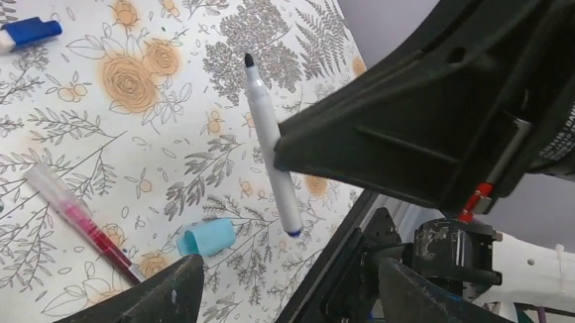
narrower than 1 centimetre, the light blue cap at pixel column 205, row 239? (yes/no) no
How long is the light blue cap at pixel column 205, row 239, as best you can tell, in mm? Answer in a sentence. A ruler laid along the light blue cap at pixel column 205, row 239 would read about 46 millimetres.
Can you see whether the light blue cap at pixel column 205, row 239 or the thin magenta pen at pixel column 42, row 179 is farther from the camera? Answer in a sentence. In terms of distance to the camera, between the light blue cap at pixel column 205, row 239 and the thin magenta pen at pixel column 42, row 179 the larger belongs to the light blue cap.
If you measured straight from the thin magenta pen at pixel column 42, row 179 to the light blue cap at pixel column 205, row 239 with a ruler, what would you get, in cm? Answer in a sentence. Between the thin magenta pen at pixel column 42, row 179 and the light blue cap at pixel column 205, row 239, the distance is 11.3 centimetres.
